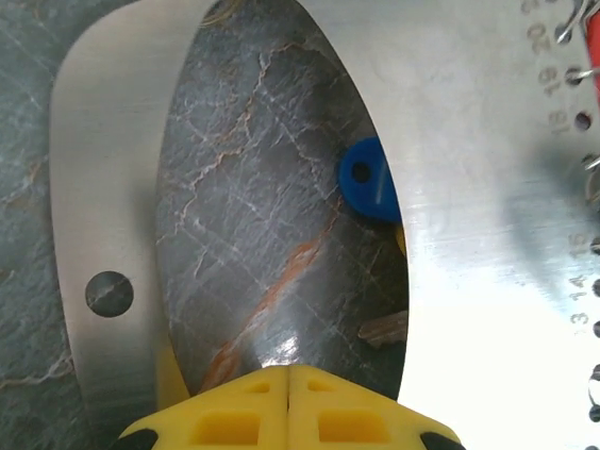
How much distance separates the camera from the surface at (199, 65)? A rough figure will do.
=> About 10 centimeters from the camera.
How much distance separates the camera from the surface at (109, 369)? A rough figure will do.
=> About 8 centimeters from the camera.
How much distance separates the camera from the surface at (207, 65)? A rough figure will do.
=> About 10 centimeters from the camera.
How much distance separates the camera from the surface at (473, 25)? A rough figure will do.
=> About 9 centimeters from the camera.
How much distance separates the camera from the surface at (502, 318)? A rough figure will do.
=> About 10 centimeters from the camera.
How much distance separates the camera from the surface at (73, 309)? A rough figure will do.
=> About 8 centimeters from the camera.
